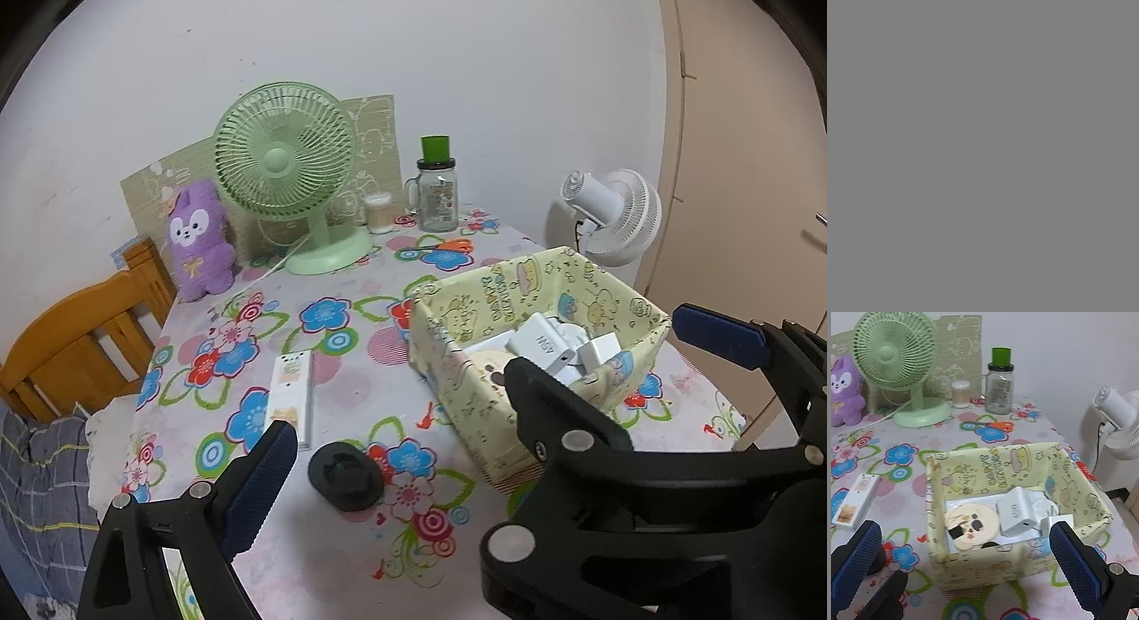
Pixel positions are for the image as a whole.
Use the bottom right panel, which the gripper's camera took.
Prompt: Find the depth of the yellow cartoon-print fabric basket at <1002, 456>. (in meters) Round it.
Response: 0.30 m.

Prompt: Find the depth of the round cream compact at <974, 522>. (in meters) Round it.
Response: 0.29 m.

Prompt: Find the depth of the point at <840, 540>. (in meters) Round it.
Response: 0.26 m.

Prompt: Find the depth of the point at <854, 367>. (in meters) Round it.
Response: 0.50 m.

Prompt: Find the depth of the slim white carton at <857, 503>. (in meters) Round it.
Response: 0.30 m.

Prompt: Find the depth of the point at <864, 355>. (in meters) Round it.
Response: 0.38 m.

